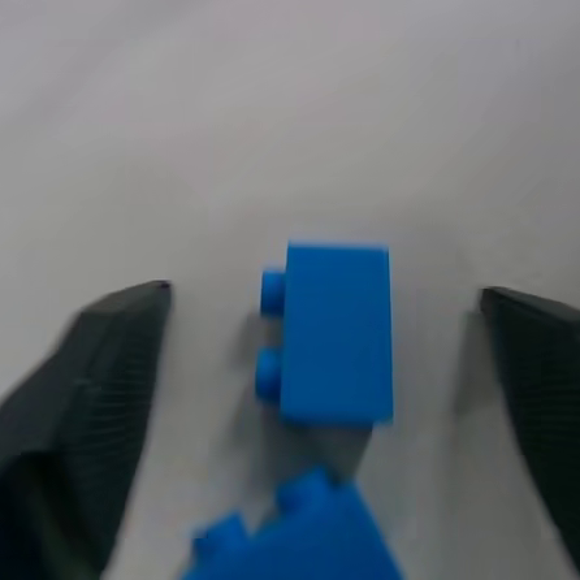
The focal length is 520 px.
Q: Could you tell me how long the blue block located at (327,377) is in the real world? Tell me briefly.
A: Best guess, 30 mm.
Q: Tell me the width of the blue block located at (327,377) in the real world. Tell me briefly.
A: Best guess: 18 mm.
